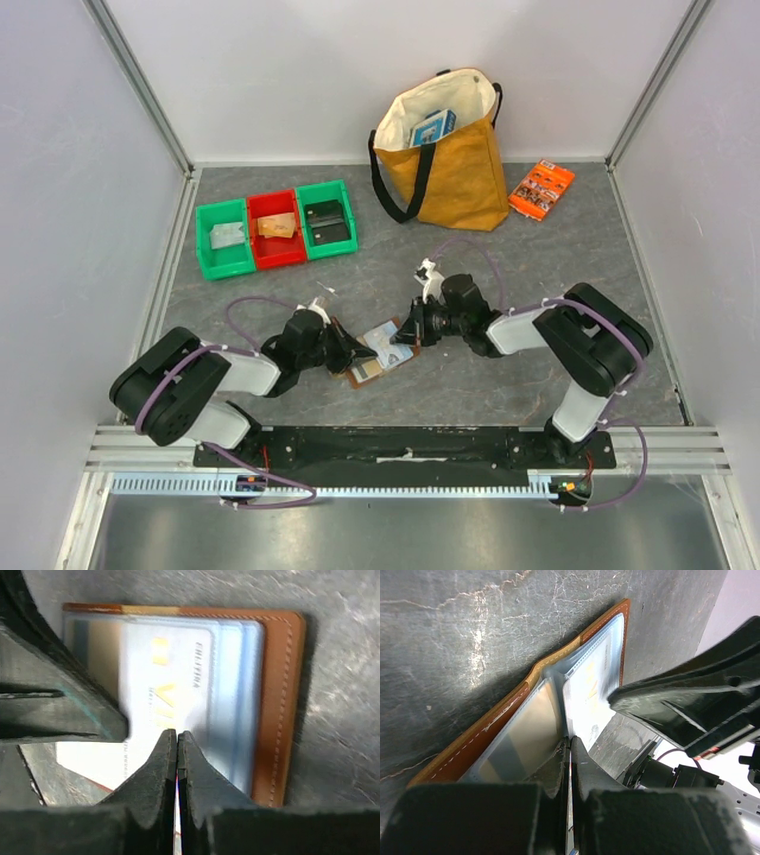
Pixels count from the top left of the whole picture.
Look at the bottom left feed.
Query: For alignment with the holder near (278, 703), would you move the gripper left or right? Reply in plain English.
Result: Hmm, right.
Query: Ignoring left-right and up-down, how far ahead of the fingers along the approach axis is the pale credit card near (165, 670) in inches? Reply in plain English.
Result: 1.2 inches from the fingertips.
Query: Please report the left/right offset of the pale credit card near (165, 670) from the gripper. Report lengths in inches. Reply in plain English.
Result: Roughly 0.2 inches to the left.
